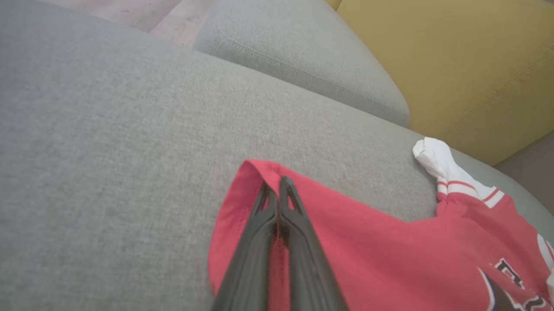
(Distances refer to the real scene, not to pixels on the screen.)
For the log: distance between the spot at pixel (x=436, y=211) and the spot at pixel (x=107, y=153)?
The estimated distance from the spot at pixel (x=107, y=153) to the spot at pixel (x=436, y=211) is 25.8 cm.
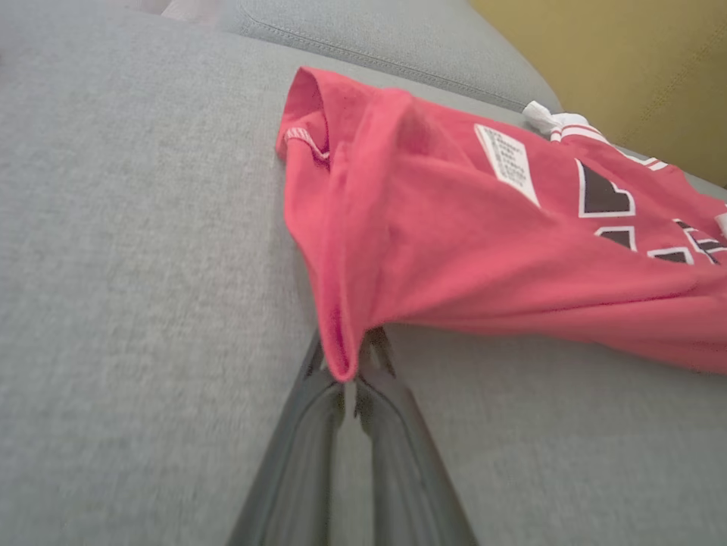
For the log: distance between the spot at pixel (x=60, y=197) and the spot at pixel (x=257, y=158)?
The estimated distance from the spot at pixel (x=257, y=158) to the spot at pixel (x=60, y=197) is 8.1 cm.
